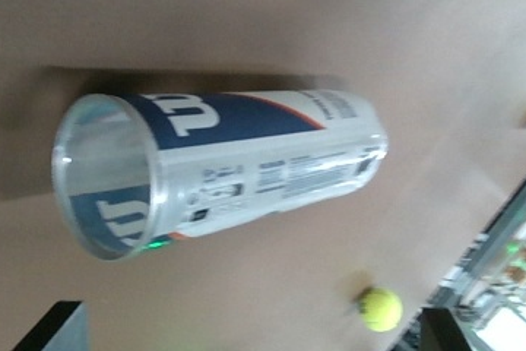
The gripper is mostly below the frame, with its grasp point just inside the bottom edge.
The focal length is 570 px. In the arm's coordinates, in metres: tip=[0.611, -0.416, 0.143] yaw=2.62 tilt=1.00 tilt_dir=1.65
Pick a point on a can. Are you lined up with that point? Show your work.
Can: at (234, 165)
Where the gripper would land, going straight down: (27, 75)
Offset right in the image ~ 0.054 m
Offset up in the image ~ -0.050 m
Image right, in the arm's axes = (cos(yaw), sin(yaw)) = (cos(2.62), sin(2.62)) = (-0.867, 0.498)
Image up, in the arm's axes = (-sin(yaw), cos(yaw)) = (-0.498, -0.867)
Move = offset right * image right + offset up * image up = 0.054 * (-0.867, 0.498) + (-0.050) * (-0.498, -0.867) = (-0.022, 0.070) m
Target = tip + move = (0.611, -0.416) + (-0.022, 0.070) = (0.589, -0.346) m
Length of the move = sqrt((-0.022)**2 + 0.070**2) = 0.073 m
Lined up (within 0.02 m)? 0.073 >= 0.02, so no
